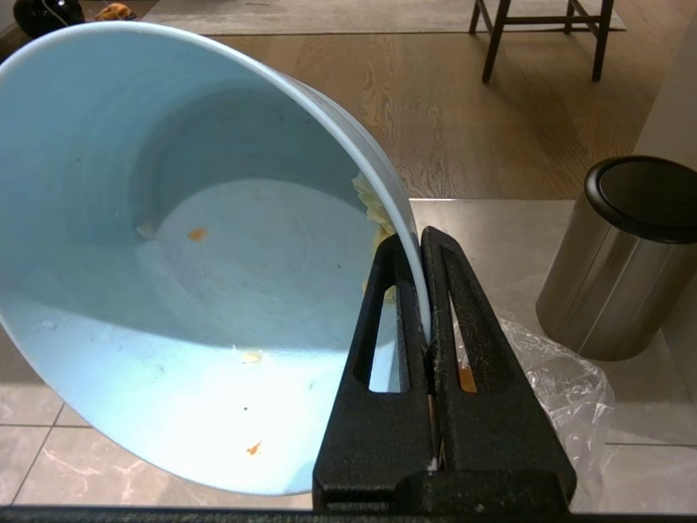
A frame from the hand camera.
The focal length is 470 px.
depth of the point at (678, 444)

Maybe 0.72 m.

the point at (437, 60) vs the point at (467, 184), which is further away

The point at (437, 60) is more distant.

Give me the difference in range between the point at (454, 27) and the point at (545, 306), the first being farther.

The point at (454, 27) is 1.02 m farther back.

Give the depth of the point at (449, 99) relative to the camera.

Depth: 1.51 m.

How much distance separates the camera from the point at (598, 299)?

I'd say 0.73 m.

